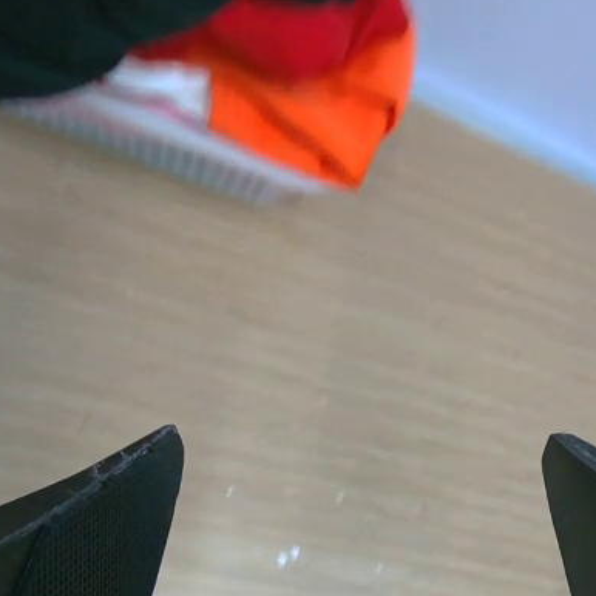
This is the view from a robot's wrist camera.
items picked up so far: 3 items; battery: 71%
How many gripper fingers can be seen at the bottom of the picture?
Two.
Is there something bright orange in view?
Yes, there is.
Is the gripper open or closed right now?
It's open.
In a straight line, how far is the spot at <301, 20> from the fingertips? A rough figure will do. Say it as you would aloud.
twenty-seven centimetres
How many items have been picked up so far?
3 items.
